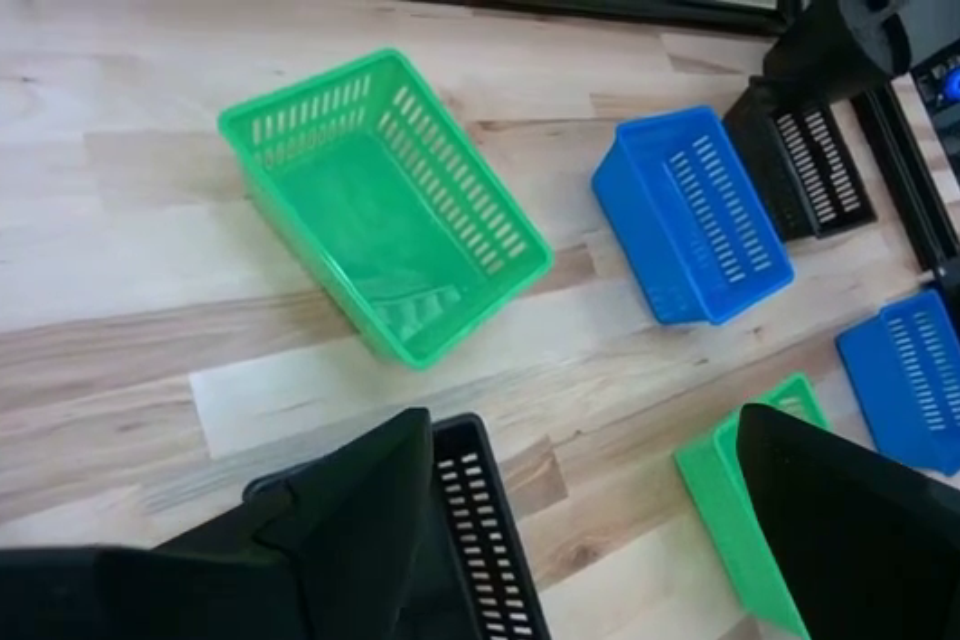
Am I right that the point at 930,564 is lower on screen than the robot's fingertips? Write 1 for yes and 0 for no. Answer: 1
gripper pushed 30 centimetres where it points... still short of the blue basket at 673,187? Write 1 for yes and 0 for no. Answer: 1
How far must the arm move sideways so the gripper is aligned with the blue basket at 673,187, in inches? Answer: Right 4.3 inches
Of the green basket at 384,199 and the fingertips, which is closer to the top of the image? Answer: The green basket at 384,199
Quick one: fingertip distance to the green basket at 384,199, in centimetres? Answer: 28.7 centimetres
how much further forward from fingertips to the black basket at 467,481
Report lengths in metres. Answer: 0.163 metres
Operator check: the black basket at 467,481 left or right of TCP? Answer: Left
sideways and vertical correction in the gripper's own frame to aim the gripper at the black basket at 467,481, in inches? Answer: Left 1.7 inches and down 4.8 inches
